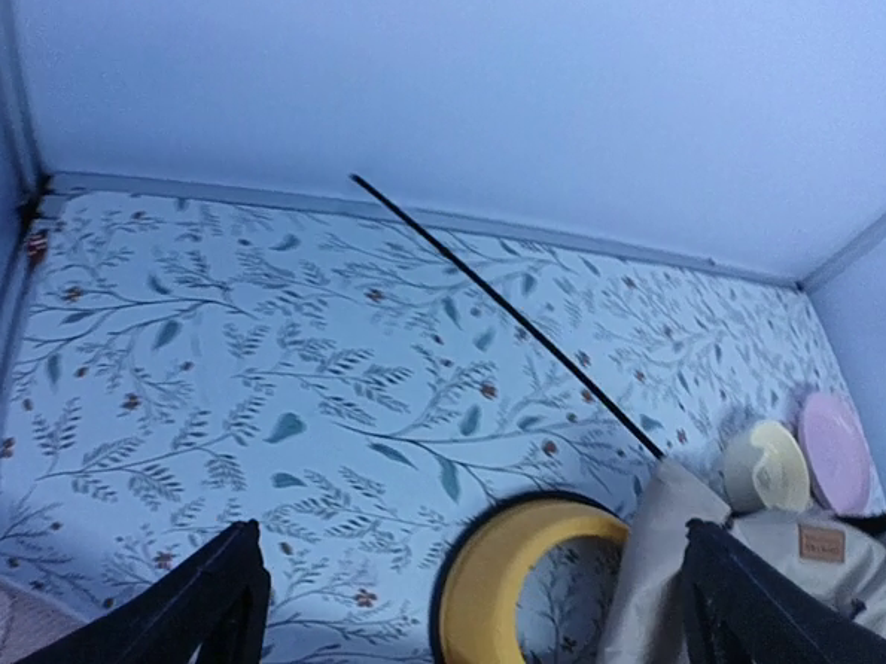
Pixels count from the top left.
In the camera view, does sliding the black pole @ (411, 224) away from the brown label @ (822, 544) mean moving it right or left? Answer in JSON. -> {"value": "left"}
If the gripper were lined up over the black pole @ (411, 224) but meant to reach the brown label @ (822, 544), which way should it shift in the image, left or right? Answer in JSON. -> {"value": "right"}
